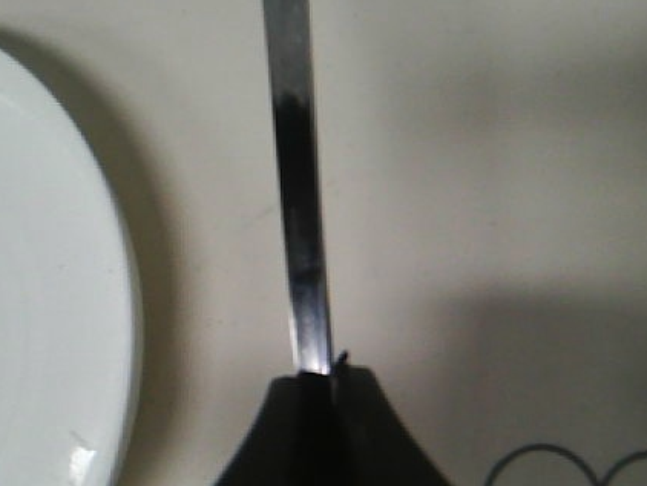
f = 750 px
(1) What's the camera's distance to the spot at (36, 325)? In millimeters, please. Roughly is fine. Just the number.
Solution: 202
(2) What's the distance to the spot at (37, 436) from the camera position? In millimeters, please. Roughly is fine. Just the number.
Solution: 197
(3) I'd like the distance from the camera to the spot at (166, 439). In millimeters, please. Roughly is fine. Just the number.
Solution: 190
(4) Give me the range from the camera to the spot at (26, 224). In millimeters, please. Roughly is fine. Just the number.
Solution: 206
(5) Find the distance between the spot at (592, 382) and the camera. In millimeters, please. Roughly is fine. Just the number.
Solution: 166
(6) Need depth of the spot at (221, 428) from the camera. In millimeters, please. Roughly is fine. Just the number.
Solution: 187
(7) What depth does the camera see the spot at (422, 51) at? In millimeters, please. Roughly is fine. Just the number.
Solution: 185
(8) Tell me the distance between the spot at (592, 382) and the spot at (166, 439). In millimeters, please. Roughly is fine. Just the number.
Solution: 102
